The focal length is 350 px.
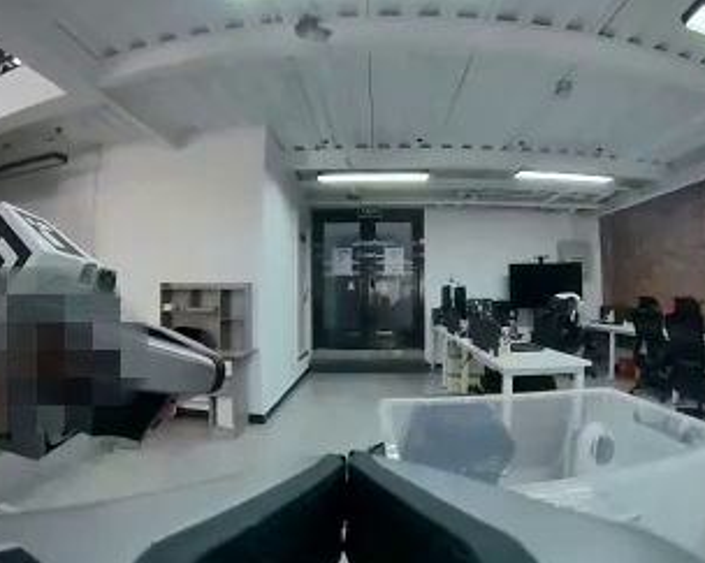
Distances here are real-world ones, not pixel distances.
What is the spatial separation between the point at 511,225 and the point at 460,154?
1931 mm

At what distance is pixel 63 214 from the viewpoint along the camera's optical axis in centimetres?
341.2

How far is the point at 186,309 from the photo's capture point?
3162mm

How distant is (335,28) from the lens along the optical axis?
6.234ft

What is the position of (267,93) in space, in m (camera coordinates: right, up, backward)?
(-0.727, 1.621, -2.783)

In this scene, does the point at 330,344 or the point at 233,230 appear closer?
the point at 233,230

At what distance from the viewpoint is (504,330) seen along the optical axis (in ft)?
7.53

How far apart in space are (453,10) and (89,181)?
4013 mm

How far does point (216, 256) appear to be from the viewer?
3.25 m

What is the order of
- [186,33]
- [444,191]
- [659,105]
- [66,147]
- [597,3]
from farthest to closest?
1. [444,191]
2. [66,147]
3. [659,105]
4. [186,33]
5. [597,3]

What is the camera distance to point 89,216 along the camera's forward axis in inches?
133.28

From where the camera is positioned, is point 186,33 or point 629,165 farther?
point 629,165

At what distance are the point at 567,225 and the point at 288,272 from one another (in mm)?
4420

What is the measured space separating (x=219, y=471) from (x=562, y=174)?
4.31m

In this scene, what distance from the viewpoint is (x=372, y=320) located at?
17.477 ft

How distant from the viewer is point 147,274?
3.28m

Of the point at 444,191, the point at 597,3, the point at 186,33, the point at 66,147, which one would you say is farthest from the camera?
the point at 444,191

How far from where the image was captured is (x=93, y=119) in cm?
287.6

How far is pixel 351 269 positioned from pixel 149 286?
115.90 inches

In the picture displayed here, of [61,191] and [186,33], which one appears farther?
[61,191]

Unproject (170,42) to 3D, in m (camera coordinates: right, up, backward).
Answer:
(-1.242, 1.642, -1.986)

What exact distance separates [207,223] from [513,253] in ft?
14.41

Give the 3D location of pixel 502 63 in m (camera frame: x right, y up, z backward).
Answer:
(1.115, 1.637, -2.277)
